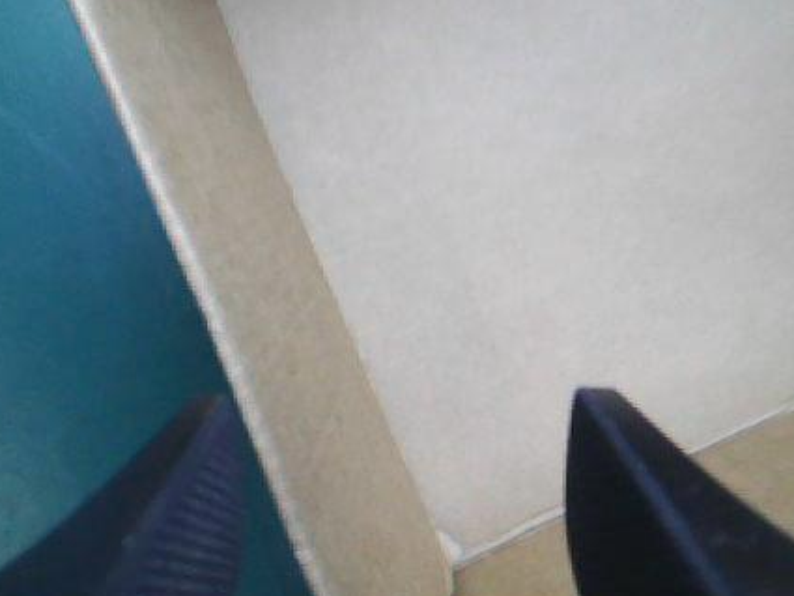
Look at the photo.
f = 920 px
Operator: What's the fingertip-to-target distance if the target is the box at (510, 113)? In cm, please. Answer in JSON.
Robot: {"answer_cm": 15.6}
